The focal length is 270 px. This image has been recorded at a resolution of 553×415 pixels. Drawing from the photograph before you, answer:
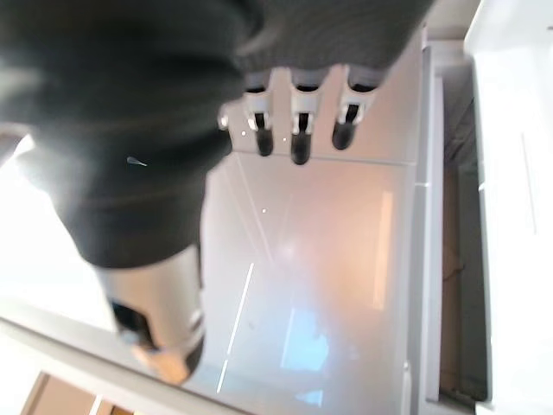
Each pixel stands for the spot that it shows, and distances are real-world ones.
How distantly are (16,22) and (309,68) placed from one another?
0.07m

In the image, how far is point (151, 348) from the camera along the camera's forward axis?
8.3 cm

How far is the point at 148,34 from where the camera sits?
46mm

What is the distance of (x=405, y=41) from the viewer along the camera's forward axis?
0.08m

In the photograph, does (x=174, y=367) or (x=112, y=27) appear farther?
(x=174, y=367)

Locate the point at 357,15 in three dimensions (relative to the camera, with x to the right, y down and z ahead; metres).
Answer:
(0.024, -0.052, 0.069)

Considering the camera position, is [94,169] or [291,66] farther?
[291,66]

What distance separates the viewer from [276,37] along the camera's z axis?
7.0cm

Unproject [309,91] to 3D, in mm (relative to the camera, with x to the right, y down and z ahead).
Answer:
(26, -72, 153)

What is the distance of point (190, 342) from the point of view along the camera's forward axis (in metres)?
0.09

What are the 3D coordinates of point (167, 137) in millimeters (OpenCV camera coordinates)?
(-21, -18, 59)

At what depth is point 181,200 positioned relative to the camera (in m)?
0.07

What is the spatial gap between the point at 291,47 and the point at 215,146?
35 mm

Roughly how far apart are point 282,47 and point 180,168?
43 mm

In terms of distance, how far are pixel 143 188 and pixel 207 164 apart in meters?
0.02

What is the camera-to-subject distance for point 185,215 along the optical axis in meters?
0.07

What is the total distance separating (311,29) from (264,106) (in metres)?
0.10

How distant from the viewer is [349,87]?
0.14m

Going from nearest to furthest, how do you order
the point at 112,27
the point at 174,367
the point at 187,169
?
the point at 112,27
the point at 187,169
the point at 174,367

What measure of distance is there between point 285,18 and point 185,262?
0.07m

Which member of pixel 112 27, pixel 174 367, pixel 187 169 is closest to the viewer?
pixel 112 27

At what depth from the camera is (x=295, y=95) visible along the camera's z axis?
159mm
